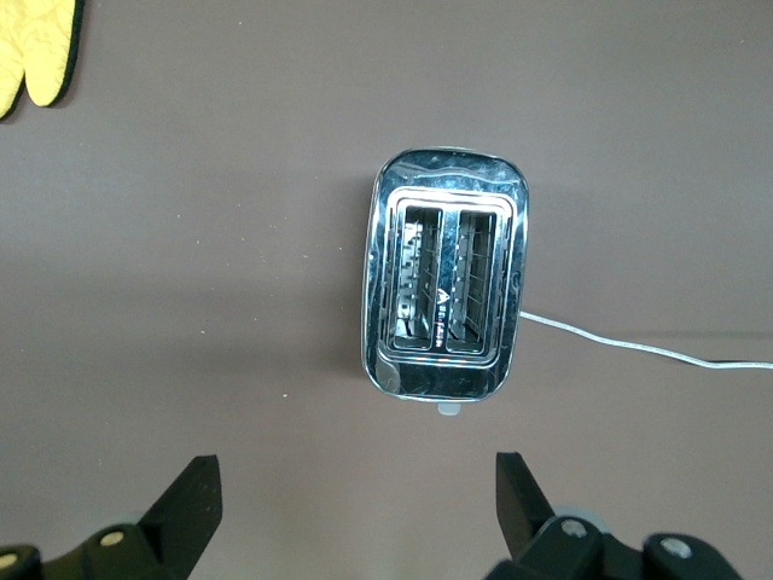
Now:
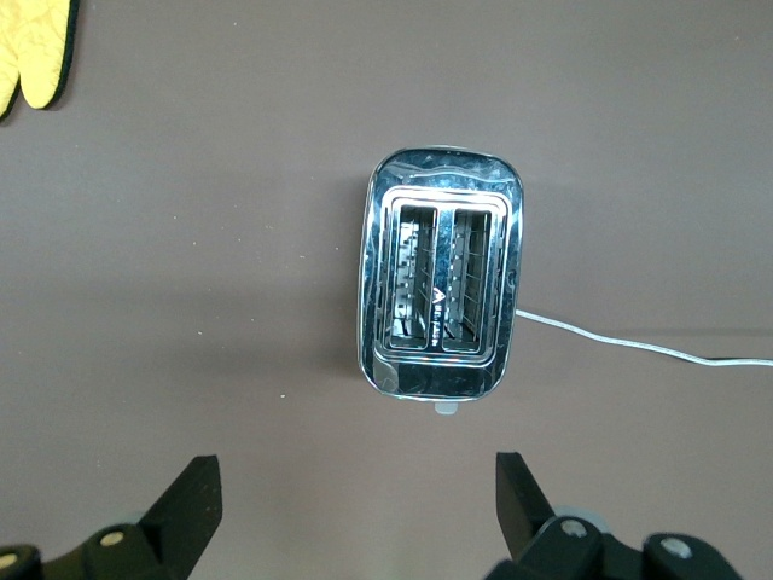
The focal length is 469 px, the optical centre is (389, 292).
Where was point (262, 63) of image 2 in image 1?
[267, 62]
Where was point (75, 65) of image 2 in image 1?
[80, 63]
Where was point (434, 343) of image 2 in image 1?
[438, 344]
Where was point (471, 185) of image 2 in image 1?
[477, 186]
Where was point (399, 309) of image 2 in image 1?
[402, 310]
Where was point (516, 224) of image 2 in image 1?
[521, 225]
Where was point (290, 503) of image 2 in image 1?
[291, 502]
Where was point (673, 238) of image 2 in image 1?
[676, 241]
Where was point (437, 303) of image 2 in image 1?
[442, 304]
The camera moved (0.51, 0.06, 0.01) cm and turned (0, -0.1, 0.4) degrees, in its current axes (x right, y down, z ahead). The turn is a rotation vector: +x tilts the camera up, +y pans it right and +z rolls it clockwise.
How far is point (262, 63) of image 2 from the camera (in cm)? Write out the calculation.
Match in image 1: (267, 62)
Lens distortion: small
Corrected for the turn = (267, 62) rotated by (0, 0.1, -0.4) degrees = (266, 63)
Shift in x = 266 - 262 = 4 px, too small to triangulate
Depth ≈ 59.5 cm
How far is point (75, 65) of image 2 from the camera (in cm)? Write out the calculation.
Match in image 1: (80, 63)
Lens distortion: small
Corrected for the turn = (80, 63) rotated by (0, 0.1, -0.4) degrees = (80, 65)
Shift in x = 80 - 75 = 5 px, too small to triangulate
Depth ≈ 59.4 cm
